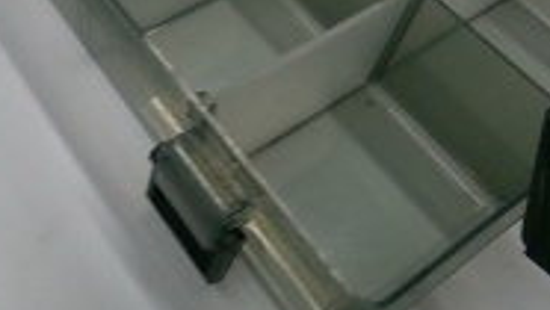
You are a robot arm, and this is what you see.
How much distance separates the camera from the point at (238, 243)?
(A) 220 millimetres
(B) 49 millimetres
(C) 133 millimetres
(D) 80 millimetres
C
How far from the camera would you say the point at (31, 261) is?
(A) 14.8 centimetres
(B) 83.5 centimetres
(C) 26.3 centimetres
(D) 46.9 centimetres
A
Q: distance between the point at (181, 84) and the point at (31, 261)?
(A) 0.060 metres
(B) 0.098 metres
A
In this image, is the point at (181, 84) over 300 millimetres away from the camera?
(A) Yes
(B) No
B
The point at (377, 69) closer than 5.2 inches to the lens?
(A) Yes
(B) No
B
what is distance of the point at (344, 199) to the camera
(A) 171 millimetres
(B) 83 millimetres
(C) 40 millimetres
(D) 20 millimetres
A
